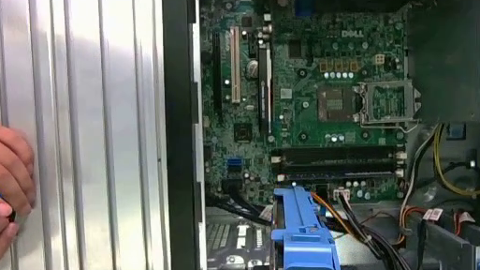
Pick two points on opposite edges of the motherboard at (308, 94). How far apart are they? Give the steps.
True span: about 20.1 cm
Endpoints: (307, 16), (310, 187)
Span in pixels = sqrt((310 - 307)^2 + (187 - 16)^2) = 171 px
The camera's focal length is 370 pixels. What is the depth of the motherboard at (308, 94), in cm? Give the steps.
Distance from the camera = focal length * true span / span in pixels = 370 * 20.1 / 171 = 43.5 cm
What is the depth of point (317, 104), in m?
0.443
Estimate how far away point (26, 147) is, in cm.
43.1
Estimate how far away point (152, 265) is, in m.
0.457
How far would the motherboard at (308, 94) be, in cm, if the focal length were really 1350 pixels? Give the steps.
Distance from the camera = focal length * true span / span in pixels = 1350 * 20.1 / 171 = 158.7 cm
